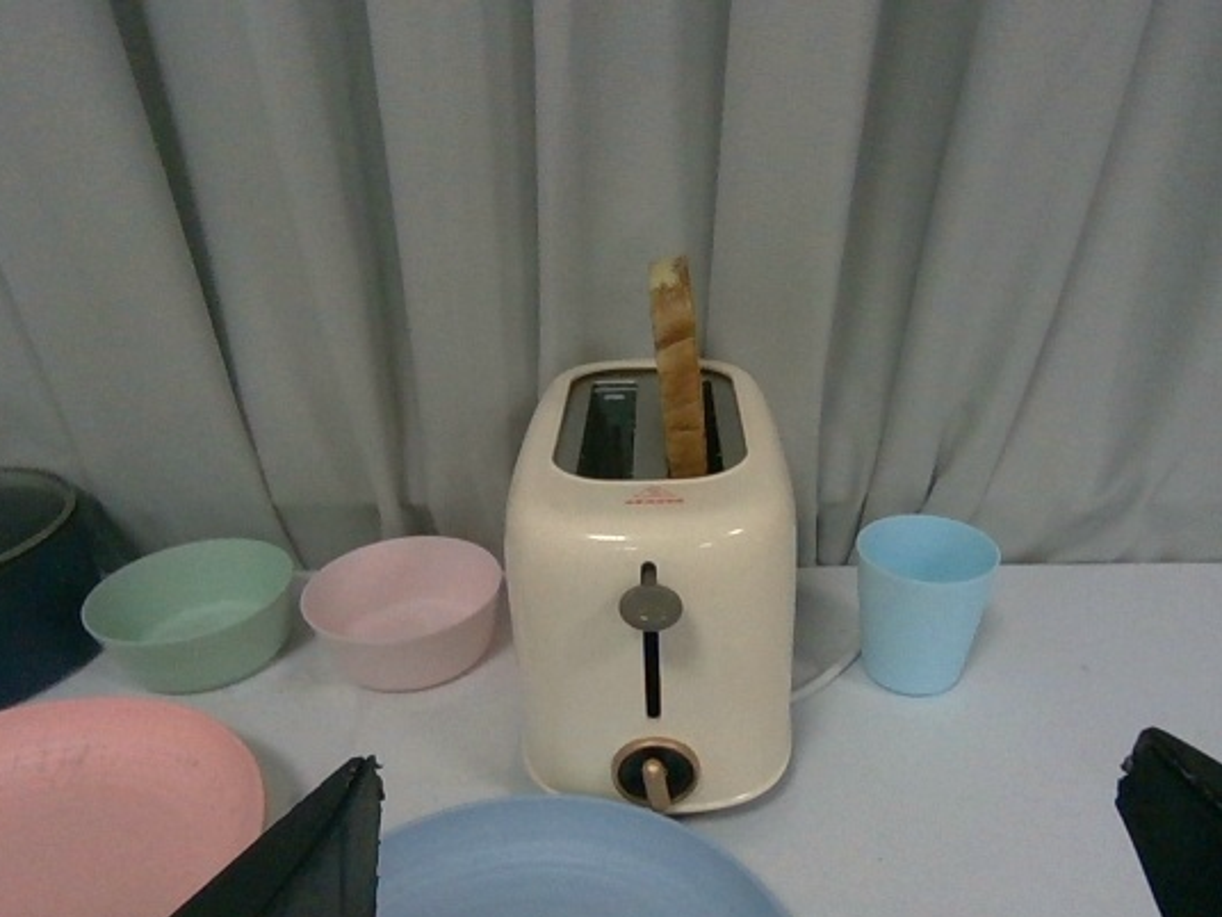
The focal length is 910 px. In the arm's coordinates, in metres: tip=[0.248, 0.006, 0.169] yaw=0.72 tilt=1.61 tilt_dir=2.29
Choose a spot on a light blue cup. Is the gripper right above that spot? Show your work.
Light blue cup: pixel (901, 605)
Going straight down, the gripper lands: below the image
Offset right in the image ≈ 0.120 m
Offset up in the image ≈ 0.331 m
Image right, in the arm's axes = (cos(yaw), sin(yaw)) = (cos(0.72), sin(0.72)) = (0.752, 0.659)
Image up, in the arm's axes = (-sin(yaw), cos(yaw)) = (-0.659, 0.752)
Move = offset right × image right + offset up × image up = 0.120 × (0.752, 0.659) + 0.331 × (-0.659, 0.752) = (-0.128, 0.328) m
Target = tip + move = (0.248, 0.006) + (-0.128, 0.328) = (0.120, 0.334) m
Distance to move = √((-0.128)² + 0.328²) = 0.352 m
Lined up (within 0.02 m)? 0.352 ≥ 0.02, so no
